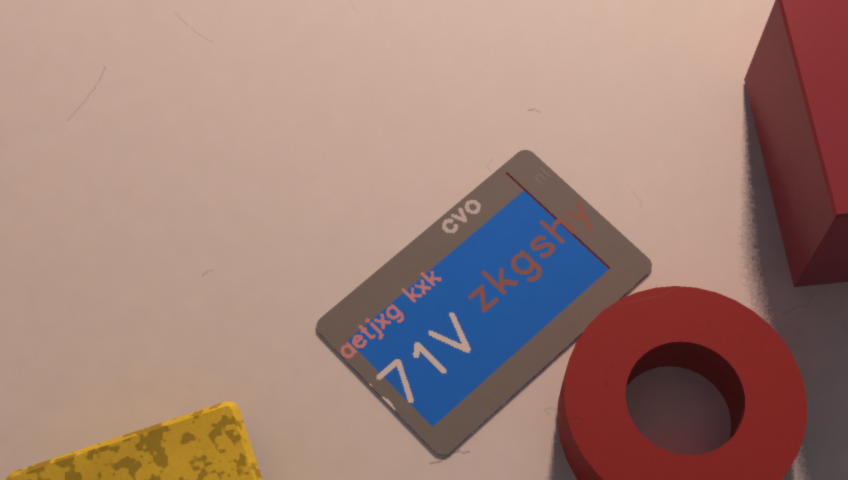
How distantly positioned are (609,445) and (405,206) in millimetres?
98

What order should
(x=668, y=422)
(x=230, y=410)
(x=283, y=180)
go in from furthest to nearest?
1. (x=283, y=180)
2. (x=668, y=422)
3. (x=230, y=410)

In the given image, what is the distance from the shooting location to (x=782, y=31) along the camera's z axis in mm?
426

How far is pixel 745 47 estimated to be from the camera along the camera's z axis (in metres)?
0.474

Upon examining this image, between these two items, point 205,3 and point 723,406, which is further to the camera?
point 205,3

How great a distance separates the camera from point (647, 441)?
0.399m

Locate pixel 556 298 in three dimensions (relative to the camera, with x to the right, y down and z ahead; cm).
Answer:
(3.8, 1.7, 43.6)

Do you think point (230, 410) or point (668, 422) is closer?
point (230, 410)

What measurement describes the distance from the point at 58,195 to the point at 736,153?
8.01 inches

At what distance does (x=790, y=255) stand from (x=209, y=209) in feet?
0.559

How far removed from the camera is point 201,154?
0.455m

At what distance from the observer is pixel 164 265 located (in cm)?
43.9

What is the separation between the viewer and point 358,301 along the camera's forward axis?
43.4 centimetres

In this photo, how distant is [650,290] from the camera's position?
0.417 meters

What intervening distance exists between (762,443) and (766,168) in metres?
0.094

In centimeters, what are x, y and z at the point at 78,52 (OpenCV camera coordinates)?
(-10.7, -5.8, 47.0)

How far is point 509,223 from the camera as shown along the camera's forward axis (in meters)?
0.446

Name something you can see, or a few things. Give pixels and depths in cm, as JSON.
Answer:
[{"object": "card", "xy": [483, 300], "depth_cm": 43.5}]
